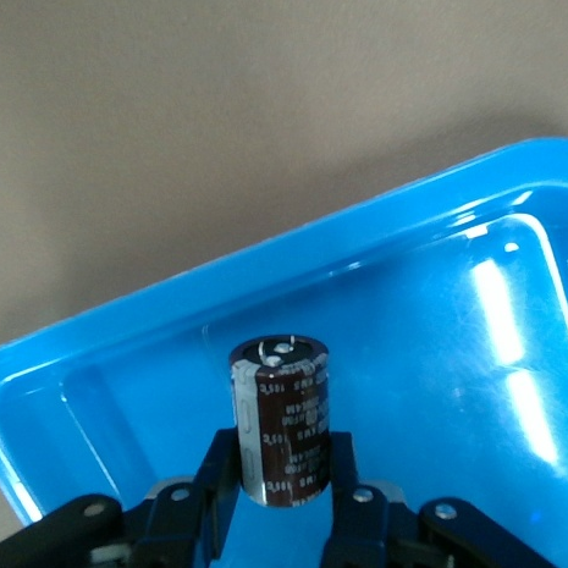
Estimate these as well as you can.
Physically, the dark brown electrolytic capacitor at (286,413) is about 50 millimetres in length.
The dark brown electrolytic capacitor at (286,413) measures 27 millimetres across.
